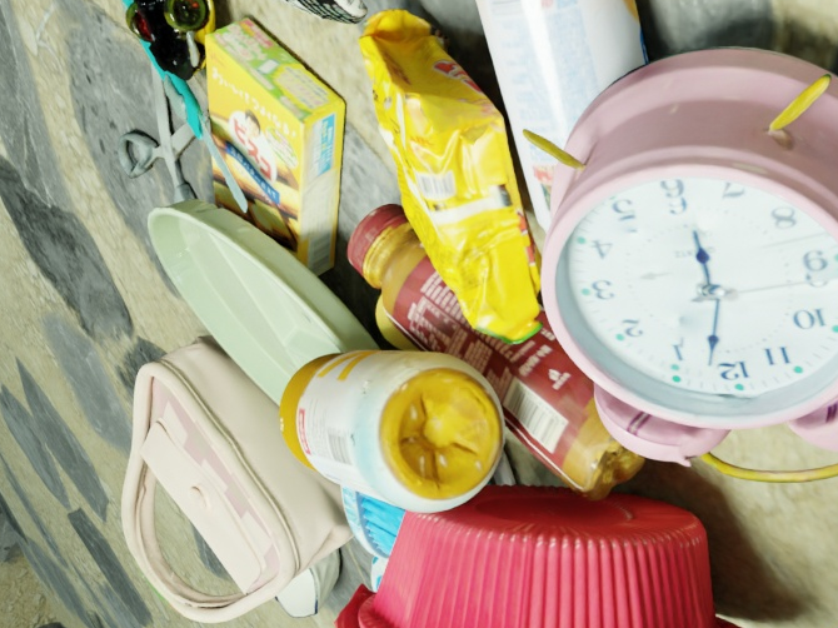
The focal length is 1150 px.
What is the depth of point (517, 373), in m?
0.51
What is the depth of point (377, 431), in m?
0.52
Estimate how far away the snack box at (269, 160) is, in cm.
66.1
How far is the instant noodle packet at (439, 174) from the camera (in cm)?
47.5
